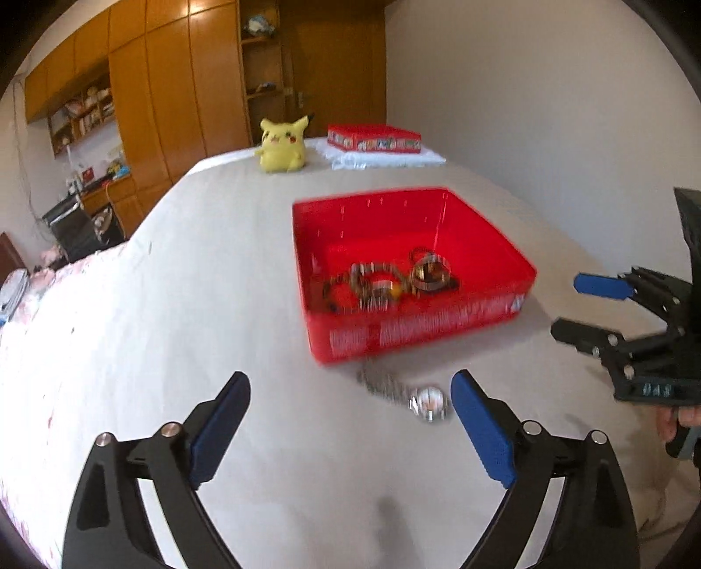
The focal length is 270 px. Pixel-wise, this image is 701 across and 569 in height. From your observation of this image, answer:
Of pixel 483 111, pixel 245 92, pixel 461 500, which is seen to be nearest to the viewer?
pixel 461 500

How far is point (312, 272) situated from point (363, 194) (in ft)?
0.47

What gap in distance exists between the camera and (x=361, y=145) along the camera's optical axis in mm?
687

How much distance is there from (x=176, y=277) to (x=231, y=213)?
20.5 cm

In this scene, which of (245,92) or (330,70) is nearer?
(245,92)

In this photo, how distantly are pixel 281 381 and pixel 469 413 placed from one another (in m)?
0.19

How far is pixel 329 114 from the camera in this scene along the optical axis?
223.0 centimetres

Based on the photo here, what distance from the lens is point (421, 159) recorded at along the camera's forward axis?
71.0cm

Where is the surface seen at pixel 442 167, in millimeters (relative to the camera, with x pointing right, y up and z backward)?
(278, 396, -715)

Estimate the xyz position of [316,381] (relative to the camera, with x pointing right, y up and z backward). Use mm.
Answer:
(-32, -77, -238)

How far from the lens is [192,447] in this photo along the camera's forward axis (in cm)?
6.0

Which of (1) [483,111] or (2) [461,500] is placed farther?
(1) [483,111]

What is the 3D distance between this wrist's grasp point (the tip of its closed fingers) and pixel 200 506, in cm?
9.7

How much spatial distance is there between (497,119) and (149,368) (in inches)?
64.84

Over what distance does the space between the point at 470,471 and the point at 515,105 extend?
4.817 ft

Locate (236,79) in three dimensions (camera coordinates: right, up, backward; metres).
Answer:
(-0.841, 1.613, -1.357)

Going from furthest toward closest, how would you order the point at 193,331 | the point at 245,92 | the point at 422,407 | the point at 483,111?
the point at 245,92 > the point at 483,111 > the point at 193,331 > the point at 422,407

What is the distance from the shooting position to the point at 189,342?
268 mm

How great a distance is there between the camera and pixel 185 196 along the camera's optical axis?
0.61 metres

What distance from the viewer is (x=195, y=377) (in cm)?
23.7

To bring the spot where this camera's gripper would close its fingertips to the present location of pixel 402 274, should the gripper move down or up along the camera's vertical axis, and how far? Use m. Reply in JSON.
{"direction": "up", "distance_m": 0.064}

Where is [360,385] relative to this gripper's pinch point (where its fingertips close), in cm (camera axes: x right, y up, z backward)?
(0.9, -4.4, -10.5)

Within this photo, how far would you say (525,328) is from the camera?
0.891ft

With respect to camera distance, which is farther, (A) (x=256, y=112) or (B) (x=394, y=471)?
(A) (x=256, y=112)

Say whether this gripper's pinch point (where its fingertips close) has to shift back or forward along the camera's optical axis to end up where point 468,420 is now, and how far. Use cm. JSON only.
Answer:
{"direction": "back", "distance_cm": 4.0}

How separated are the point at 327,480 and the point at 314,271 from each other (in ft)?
0.84

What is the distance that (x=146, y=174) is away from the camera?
1.59 m
